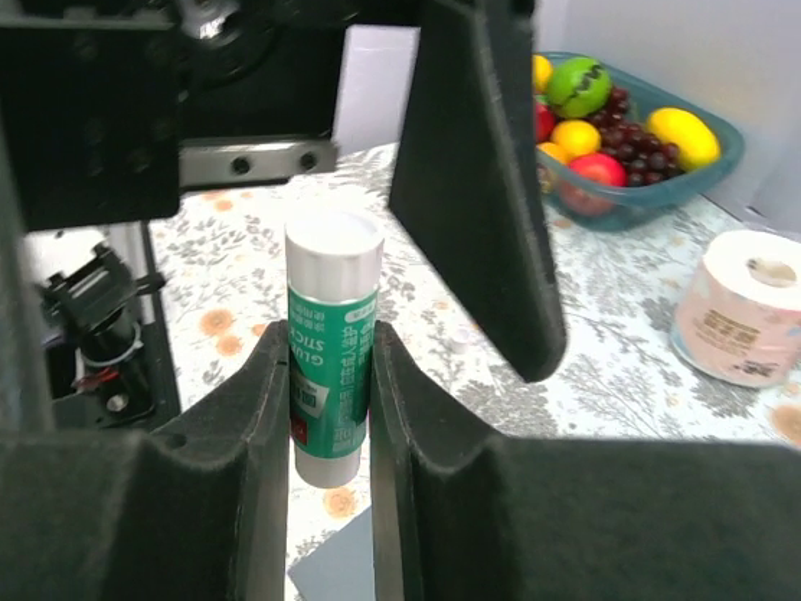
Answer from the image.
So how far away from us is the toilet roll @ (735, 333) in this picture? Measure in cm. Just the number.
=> 49.8
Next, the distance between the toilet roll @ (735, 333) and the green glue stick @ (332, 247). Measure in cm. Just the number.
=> 53.1
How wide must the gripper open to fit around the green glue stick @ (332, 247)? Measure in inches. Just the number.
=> 0.7
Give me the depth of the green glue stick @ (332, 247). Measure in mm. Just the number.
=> 107
